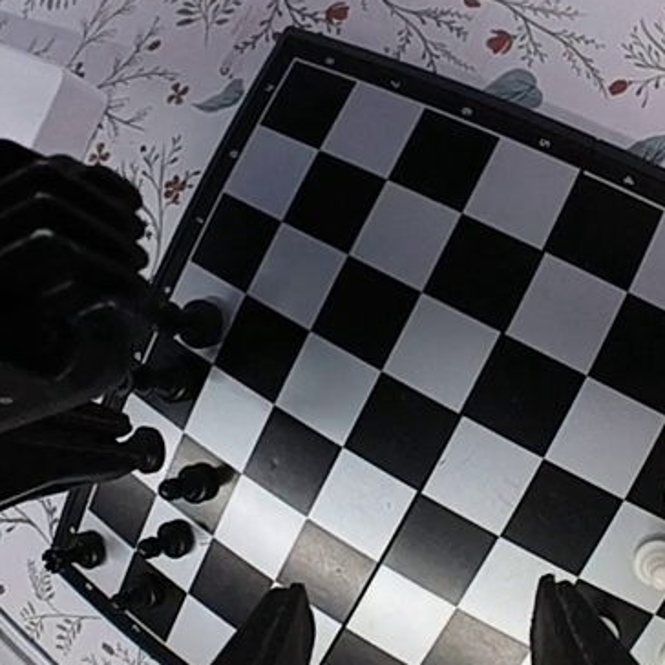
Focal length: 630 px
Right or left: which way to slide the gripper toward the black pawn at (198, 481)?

left

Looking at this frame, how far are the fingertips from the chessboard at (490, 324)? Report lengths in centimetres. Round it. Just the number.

13

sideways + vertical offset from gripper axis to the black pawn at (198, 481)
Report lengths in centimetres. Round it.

8 to the left / 8 down

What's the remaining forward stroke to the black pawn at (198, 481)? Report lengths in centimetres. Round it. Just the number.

11

